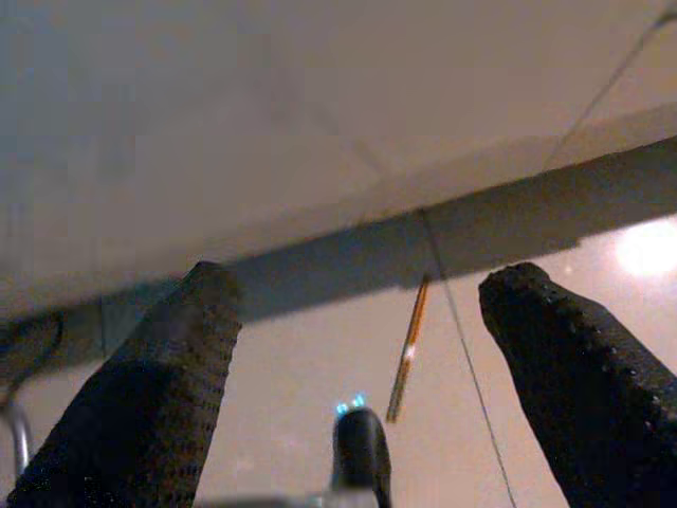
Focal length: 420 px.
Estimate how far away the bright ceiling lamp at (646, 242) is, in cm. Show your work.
Real size ≈ 7.9 cm
Opposite edges: (646, 223), (646, 275)
Size in the image = 275 - 223 = 52 px
Depth = focal length × real size / size in the image = 420 × 7.9 / 52 = 63.8 cm
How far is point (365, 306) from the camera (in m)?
0.656
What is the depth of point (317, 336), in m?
0.655
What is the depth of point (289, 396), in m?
0.638
